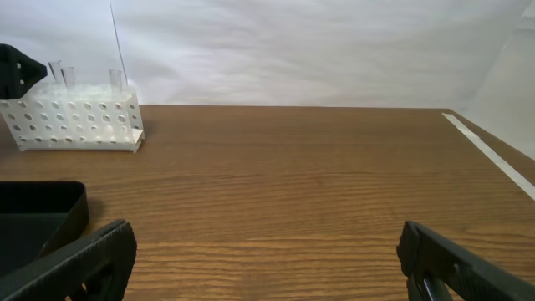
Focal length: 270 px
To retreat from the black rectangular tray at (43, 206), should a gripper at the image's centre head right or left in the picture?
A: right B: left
A: right
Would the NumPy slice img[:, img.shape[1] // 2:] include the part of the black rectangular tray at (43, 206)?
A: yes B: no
B: no
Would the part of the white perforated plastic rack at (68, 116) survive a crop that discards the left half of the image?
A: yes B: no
B: no
